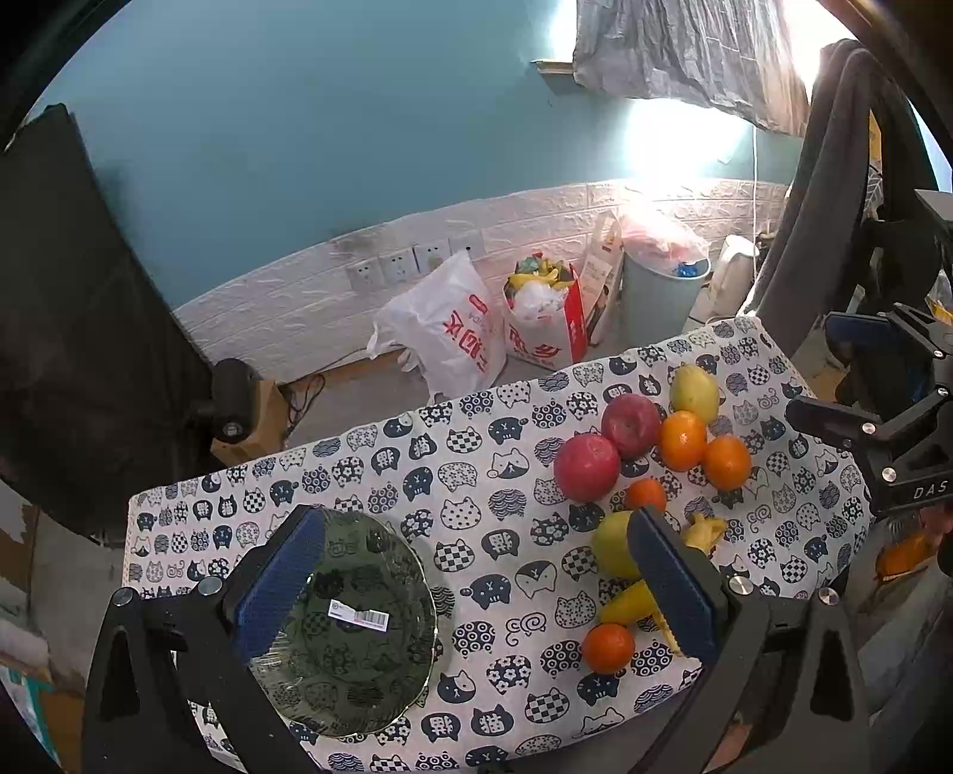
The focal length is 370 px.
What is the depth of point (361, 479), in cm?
42.1
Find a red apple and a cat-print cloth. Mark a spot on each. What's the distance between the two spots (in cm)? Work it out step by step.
Red apple: at (587, 466), depth ≈ 34.3 cm
Cat-print cloth: at (458, 477), depth ≈ 39.3 cm
Offset in the image plane ≈ 13.0 cm
Depth offset = 39.3 - 34.3 = 5.0 cm
Distance = sqrt(offset in the image plane^2 + depth offset^2) = sqrt(13.0^2 + 5.0^2) = 13.9 cm
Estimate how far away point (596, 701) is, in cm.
23.4
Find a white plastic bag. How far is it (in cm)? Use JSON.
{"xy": [448, 323], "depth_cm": 79.6}
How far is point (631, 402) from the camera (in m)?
0.375
